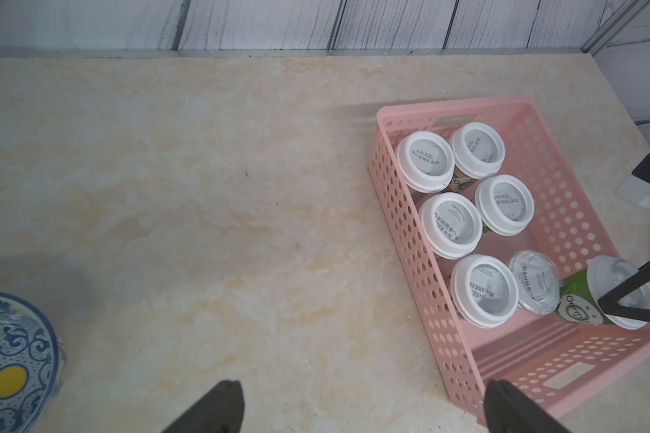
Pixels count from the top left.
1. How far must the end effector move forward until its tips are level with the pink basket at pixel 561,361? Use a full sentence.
The along-axis distance from the fingertips to the pink basket at pixel 561,361 works out to 152 mm.
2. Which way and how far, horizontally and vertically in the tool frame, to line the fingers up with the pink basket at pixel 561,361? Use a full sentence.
To center the pink basket at pixel 561,361 on the tool axis, the gripper moves 248 mm to the right and 175 mm down.
